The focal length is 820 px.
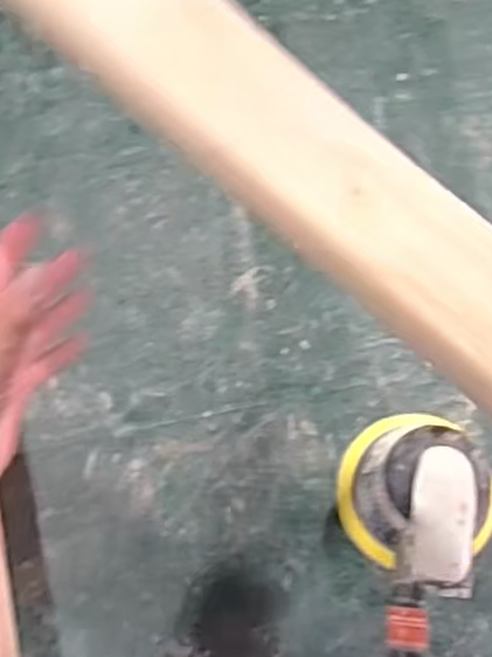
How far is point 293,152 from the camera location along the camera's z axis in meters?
0.367

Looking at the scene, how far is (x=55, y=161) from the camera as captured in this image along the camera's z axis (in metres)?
0.717

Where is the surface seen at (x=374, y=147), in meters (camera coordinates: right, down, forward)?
(0.058, -0.081, 0.370)

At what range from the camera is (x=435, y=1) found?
2.502ft

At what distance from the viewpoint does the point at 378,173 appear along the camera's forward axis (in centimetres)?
36.7

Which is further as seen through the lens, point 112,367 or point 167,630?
point 112,367

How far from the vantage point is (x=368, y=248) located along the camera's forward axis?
365 millimetres

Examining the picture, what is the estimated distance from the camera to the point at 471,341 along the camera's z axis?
0.364 metres

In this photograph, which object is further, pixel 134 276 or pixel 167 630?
pixel 134 276

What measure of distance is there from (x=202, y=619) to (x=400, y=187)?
369 millimetres

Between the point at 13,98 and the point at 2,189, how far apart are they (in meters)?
0.093

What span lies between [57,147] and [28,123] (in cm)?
3.7

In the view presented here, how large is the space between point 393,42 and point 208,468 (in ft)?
1.377

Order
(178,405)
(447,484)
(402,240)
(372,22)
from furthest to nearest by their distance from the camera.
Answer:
(372,22) → (178,405) → (447,484) → (402,240)

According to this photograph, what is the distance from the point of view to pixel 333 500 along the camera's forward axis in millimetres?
618

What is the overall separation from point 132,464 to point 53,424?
0.072 metres

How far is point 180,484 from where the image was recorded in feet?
2.045

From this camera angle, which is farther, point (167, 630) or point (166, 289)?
point (166, 289)

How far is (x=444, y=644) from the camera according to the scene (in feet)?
1.898

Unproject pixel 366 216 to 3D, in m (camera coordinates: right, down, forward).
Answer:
(0.054, -0.050, 0.365)

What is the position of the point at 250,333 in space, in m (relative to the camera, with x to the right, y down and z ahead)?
(0.004, 0.004, 0.665)

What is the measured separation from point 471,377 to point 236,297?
1.090 ft

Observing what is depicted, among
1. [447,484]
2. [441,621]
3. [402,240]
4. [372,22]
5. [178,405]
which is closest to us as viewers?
[402,240]
